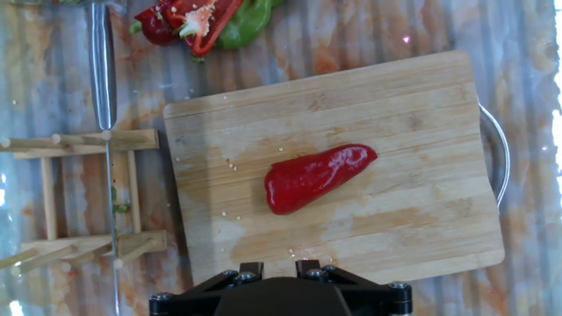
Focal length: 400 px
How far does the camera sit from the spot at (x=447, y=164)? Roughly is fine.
43 cm.
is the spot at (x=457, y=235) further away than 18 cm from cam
Yes.
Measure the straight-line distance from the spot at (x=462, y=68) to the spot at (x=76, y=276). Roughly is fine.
49 cm.
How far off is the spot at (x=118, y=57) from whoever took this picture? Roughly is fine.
45 cm.
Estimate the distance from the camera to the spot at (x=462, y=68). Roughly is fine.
43 cm.
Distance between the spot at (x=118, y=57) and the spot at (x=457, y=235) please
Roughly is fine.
43 cm.
